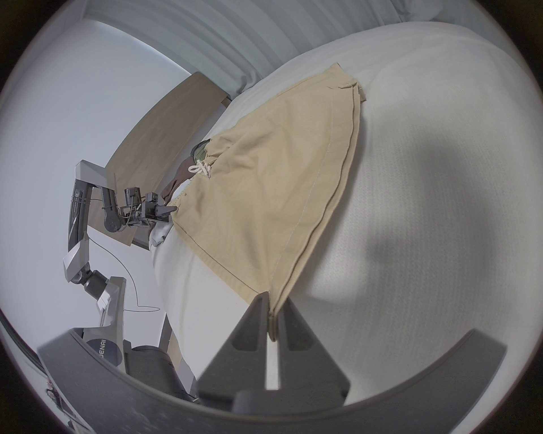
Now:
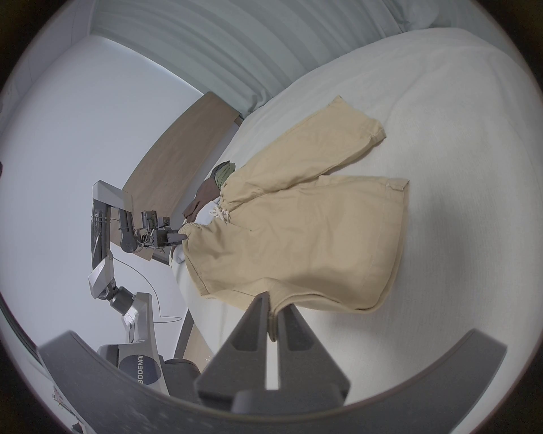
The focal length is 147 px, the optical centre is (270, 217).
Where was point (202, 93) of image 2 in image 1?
[189, 73]
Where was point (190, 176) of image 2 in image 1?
[172, 158]
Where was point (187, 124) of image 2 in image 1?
[172, 104]
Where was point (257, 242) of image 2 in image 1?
[219, 213]
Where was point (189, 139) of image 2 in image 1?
[172, 119]
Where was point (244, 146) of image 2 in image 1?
[227, 124]
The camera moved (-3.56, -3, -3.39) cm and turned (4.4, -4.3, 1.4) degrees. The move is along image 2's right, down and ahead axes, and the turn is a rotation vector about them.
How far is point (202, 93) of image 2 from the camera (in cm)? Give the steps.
Match in image 1: (189, 73)
Lens distortion: too large to triangulate
Estimated depth ≈ 108.4 cm
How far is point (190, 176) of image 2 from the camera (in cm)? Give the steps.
Match in image 1: (172, 158)
Lens distortion: too large to triangulate
Estimated depth ≈ 99.9 cm
